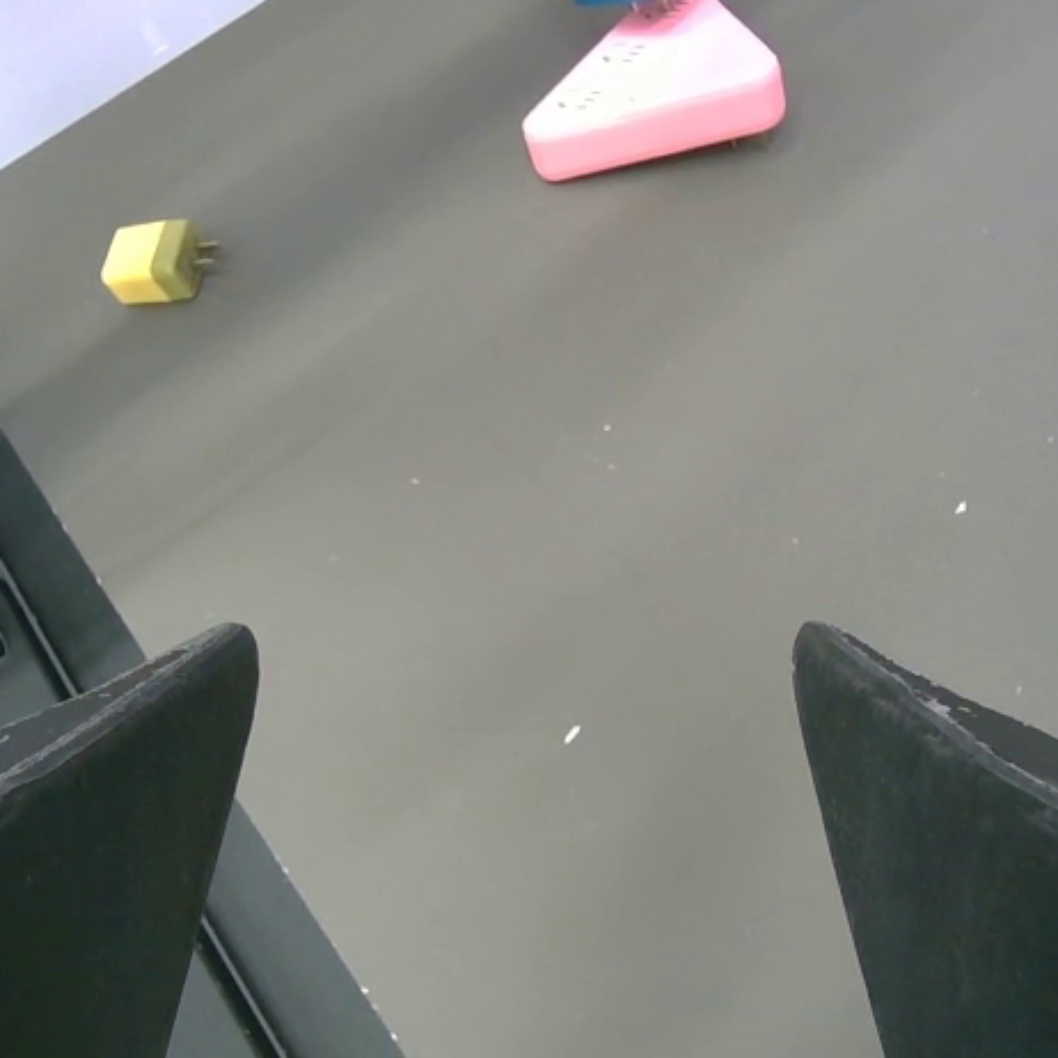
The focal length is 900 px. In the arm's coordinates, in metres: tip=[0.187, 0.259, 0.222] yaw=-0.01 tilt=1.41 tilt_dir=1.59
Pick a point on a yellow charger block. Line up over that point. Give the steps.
Yellow charger block: pixel (159, 259)
Going straight down, the gripper lands at: (618, 866)
Offset right in the picture ≈ -0.234 m
Offset up in the picture ≈ 0.309 m
Picture right, in the arm's axes = (cos(yaw), sin(yaw)) = (cos(-0.01), sin(-0.01)) = (1.000, -0.010)
Picture up, in the arm's axes = (-sin(yaw), cos(yaw)) = (0.010, 1.000)
Move = offset right · picture right + offset up · picture up = -0.234 · (1.000, -0.010) + 0.309 · (0.010, 1.000) = (-0.231, 0.311) m
Target = tip + move = (0.187, 0.259) + (-0.231, 0.311) = (-0.044, 0.570) m
Distance to move = √((-0.231)² + 0.311²) = 0.387 m
Lined up before the move (within 0.02 m)? 0.387 ≥ 0.02, so no
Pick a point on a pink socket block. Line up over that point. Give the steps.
Pink socket block: pixel (681, 79)
Going straight down, the gripper lands at: (618, 866)
Offset right in the picture ≈ 0.051 m
Offset up in the picture ≈ 0.374 m
Picture right, in the arm's axes = (cos(yaw), sin(yaw)) = (cos(-0.01), sin(-0.01)) = (1.000, -0.010)
Picture up, in the arm's axes = (-sin(yaw), cos(yaw)) = (0.010, 1.000)
Move = offset right · picture right + offset up · picture up = 0.051 · (1.000, -0.010) + 0.374 · (0.010, 1.000) = (0.055, 0.373) m
Target = tip + move = (0.187, 0.259) + (0.055, 0.373) = (0.242, 0.632) m
Distance to move = √(0.055² + 0.373²) = 0.377 m
Lined up before the move (within 0.02 m)? 0.377 ≥ 0.02, so no
